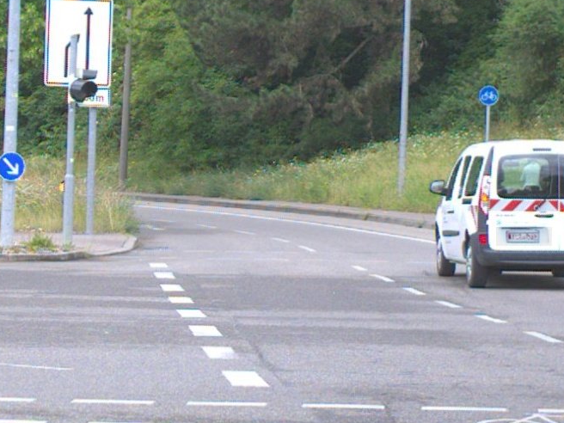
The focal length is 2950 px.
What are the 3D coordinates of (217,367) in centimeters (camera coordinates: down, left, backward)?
(112, 47, -2122)

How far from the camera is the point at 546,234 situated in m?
34.9

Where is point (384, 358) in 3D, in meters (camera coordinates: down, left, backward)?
(1.12, -0.78, -22.59)

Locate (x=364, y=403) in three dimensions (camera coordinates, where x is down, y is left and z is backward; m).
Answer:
(1.18, -0.50, -18.20)

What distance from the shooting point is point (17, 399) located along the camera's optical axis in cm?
1800

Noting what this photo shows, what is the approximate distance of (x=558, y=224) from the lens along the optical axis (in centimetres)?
3508

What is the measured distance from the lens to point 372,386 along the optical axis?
1958 centimetres

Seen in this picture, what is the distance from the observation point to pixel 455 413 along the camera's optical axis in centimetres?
1761

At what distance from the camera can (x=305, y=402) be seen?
18198 millimetres

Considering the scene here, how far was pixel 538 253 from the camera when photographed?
35.1 metres

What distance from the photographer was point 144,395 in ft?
60.7

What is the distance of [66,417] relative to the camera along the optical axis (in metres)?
16.7
